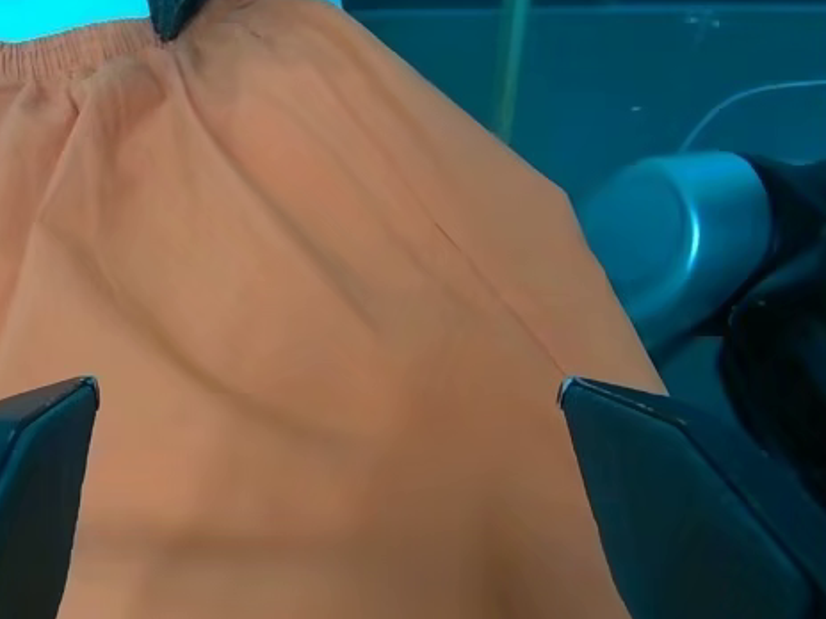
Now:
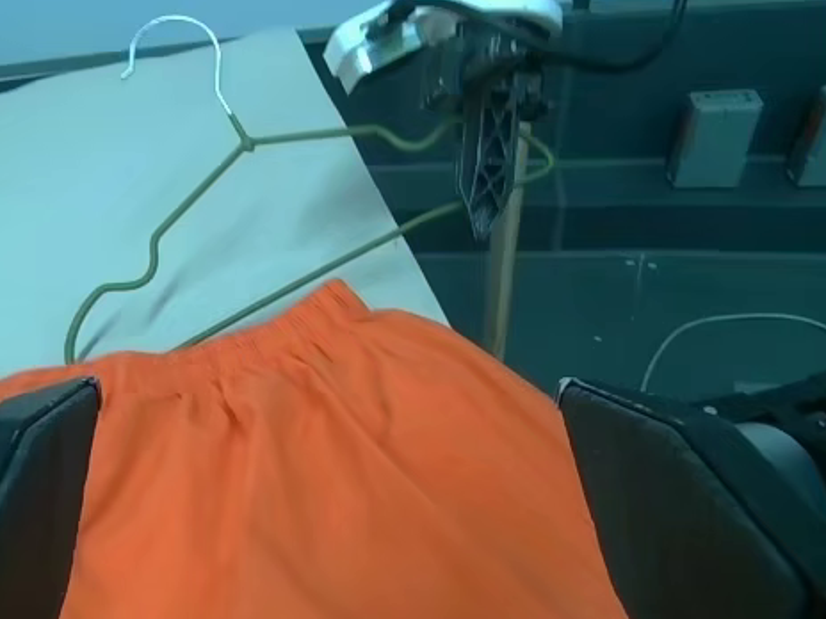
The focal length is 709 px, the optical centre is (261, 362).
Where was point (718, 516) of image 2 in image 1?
on the gripper
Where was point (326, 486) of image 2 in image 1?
[156, 187]
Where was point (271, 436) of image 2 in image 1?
[109, 132]
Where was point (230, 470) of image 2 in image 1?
[56, 167]
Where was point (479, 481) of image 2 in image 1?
[326, 184]
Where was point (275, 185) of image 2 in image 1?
out of view
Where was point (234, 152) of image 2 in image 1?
out of view
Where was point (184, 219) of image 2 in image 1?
out of view
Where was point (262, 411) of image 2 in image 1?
[105, 105]
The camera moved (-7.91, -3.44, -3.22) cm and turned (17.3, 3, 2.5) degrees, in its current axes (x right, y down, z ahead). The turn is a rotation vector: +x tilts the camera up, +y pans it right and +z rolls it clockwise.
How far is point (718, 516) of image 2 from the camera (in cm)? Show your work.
In image 1: it moves with the camera, so can't triangulate
Depth ≈ 6.9 cm
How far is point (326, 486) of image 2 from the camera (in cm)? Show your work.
In image 1: (156, 187)
Lens distortion: small
Without the rotation = (156, 187) rotated by (-17.3, -3, -2.5) degrees = (118, 409)
Disparity in x = 118 - 326 = -208 px
Pixels from centre = 118 - 261 = -143 px
Depth = (focal length · move right - pixels from centre · move ahead) / disparity = (709 · (-7.91) - (-143) · (-3.22)) / (-208) = (-5608.19 - 460.46) / (-208) = -6068.65 / (-208) = 29.2 cm
